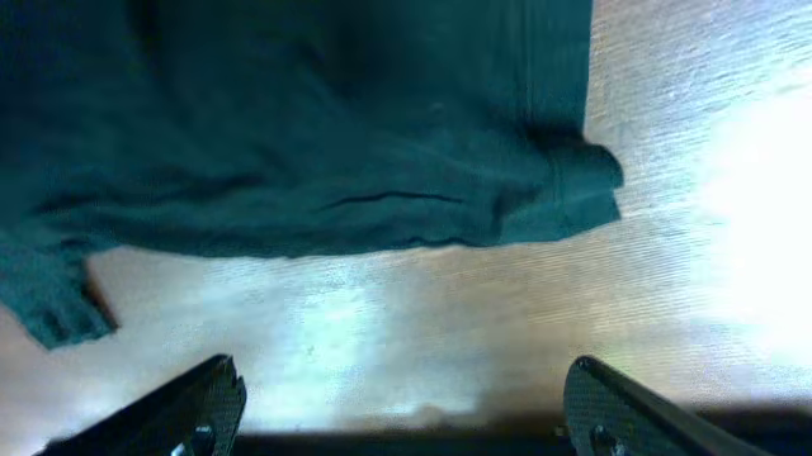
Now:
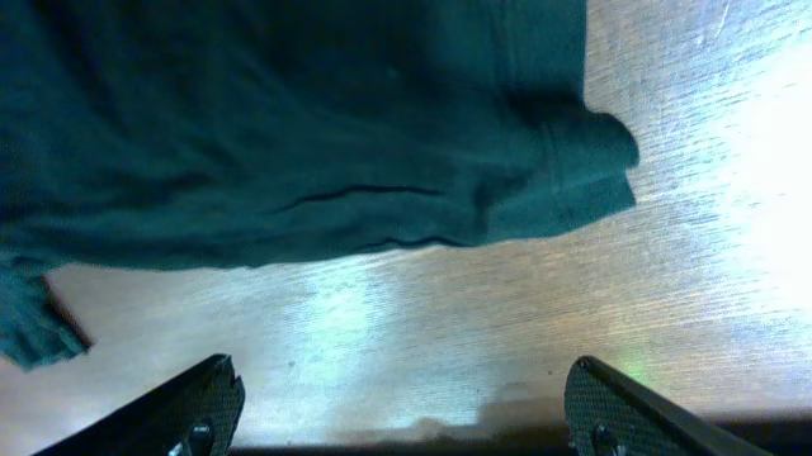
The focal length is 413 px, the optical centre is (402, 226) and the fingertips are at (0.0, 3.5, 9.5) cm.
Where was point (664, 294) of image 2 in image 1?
[642, 295]
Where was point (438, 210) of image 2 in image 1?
[460, 216]
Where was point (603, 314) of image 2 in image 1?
[590, 312]
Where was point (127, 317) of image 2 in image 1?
[159, 301]
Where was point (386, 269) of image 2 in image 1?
[408, 264]
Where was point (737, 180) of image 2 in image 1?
[701, 203]
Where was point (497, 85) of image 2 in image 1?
[518, 119]
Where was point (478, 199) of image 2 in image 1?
[495, 208]
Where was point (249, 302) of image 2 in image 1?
[279, 290]
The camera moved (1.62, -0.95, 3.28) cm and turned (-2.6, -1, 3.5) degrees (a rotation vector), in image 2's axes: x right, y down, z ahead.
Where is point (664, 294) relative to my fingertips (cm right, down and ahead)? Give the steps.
Match in image 1: (642, 295)
Lens distortion: small
Without the rotation = (642, 295) rotated by (2.6, 1, -3.5) degrees = (654, 261)
Shift in y = 261 - 294 = -33 px
Pixels from centre = 261 - 226 = 35 px
Depth = (focal length × move down - pixels from centre × move ahead) / shift = (413 × (-0.95) - 35 × 3.28) / (-33) = (-392.35 - 114.8) / (-33) = -507.15 / (-33) = 15.4 cm
Right of the camera = (x - centre x) × depth / focal length = (664 - 402) × 15.4 / 413 = 9.8 cm
Down from the camera = (y - centre y) × depth / focal length = (294 - 226) × 15.4 / 413 = 2.5 cm
Offset = (right, down, depth) - fingertips = (9.8, 2.5, 15.4) - (0.0, 3.5, 9.5) = (9.8, -1.0, 5.9) cm
Would closing now pinch that exact spot? no
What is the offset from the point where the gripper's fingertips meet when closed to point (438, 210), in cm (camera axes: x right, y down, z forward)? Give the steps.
Match in image 1: (460, 216)
Lens distortion: small
Without the rotation = (460, 216) rotated by (2.6, 1, -3.5) degrees = (466, 193)
Shift in x = 466 - 438 = 28 px
Pixels from centre = 466 - 402 = 64 px
Depth = (focal length × move right - pixels from centre × move ahead) / shift = (413 × 1.62 - 64 × 3.28) / 28 = (669.06 - 209.92) / 28 = 459.14 / 28 = 16.4 cm
Right of the camera = (x - centre x) × depth / focal length = (438 - 402) × 16.4 / 413 = 1.4 cm
Down from the camera = (y - centre y) × depth / focal length = (210 - 226) × 16.4 / 413 = -0.6 cm
Offset = (right, down, depth) - fingertips = (1.4, -0.6, 16.4) - (0.0, 3.5, 9.5) = (1.4, -4.1, 6.9) cm
Would closing now pinch that exact spot? no
